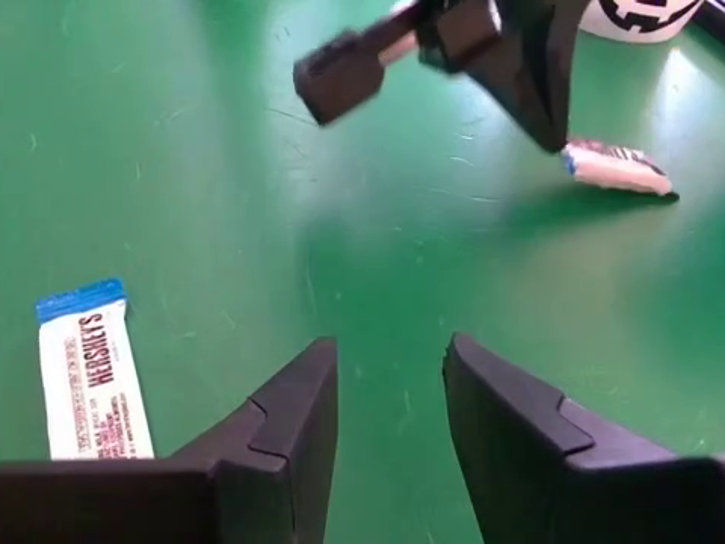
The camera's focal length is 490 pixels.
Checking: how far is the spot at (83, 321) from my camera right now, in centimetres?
18.7
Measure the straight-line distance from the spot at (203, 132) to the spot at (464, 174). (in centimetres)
14.6
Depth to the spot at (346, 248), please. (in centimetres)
23.2
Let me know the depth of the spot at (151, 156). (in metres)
0.255
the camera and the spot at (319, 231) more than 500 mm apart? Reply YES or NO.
NO
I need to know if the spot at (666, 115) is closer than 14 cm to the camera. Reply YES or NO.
NO
